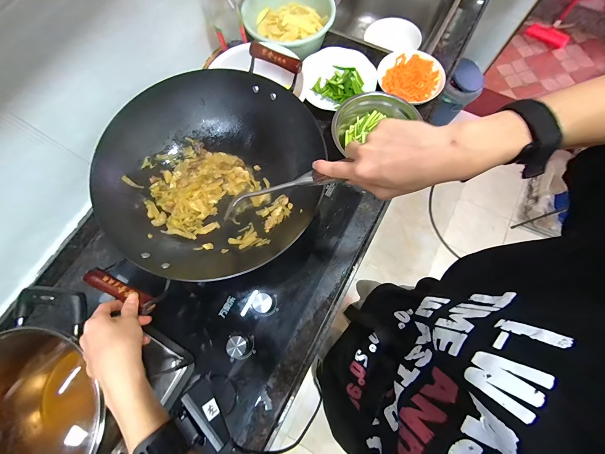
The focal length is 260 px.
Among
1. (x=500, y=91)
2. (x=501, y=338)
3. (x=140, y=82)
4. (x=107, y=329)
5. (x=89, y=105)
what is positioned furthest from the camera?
(x=500, y=91)

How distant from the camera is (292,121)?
1.715 ft

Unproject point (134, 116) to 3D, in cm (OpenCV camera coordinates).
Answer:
(-33.3, -21.9, 50.7)

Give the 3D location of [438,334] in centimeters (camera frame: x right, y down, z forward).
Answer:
(14.9, 11.8, 28.0)

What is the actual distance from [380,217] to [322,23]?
0.574m

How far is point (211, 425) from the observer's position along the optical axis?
26.9cm

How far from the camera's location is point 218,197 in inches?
22.01

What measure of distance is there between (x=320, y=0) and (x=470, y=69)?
1.134 m

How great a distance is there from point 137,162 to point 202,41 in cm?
37.3

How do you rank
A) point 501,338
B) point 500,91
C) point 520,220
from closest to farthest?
point 501,338
point 520,220
point 500,91

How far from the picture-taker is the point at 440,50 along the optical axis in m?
0.754

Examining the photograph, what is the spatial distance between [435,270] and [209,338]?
115.8 centimetres

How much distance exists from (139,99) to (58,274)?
1.339 feet

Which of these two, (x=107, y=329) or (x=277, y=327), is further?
(x=277, y=327)

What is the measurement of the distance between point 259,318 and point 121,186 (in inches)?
14.63

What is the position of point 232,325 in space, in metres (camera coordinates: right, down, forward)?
(-0.146, 0.205, 0.533)

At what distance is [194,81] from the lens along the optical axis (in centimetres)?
53.1

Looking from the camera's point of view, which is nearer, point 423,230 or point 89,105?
point 89,105

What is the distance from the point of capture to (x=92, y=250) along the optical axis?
581mm

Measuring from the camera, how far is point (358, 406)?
38.5cm

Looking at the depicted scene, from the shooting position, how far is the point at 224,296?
0.554 m

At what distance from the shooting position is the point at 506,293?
10.79 inches

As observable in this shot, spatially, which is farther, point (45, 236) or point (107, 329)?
point (45, 236)
